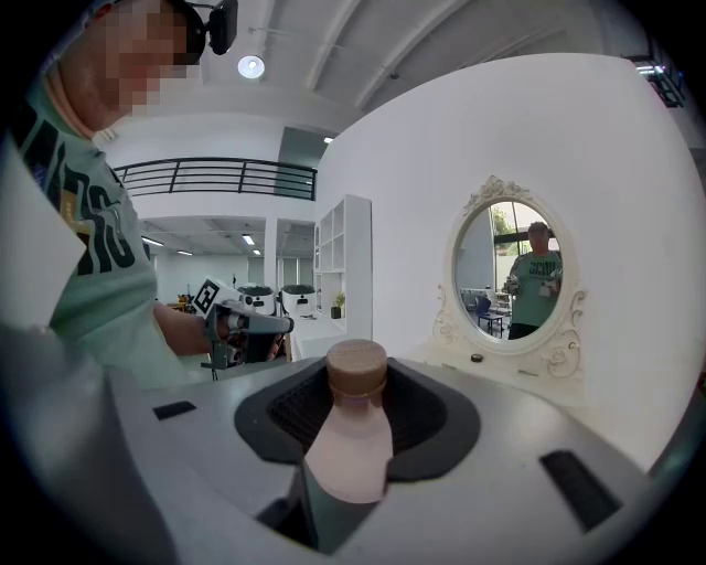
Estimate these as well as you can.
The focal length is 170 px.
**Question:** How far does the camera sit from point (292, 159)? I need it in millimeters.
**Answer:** 3529 millimeters

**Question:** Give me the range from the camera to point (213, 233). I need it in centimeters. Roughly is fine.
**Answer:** 351 centimeters

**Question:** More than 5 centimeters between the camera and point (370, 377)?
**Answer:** yes

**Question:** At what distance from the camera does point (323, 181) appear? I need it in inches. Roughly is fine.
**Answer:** 112 inches

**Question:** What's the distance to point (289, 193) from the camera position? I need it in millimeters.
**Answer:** 3307 millimeters

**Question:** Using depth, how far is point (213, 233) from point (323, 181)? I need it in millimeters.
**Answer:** 3272 millimeters

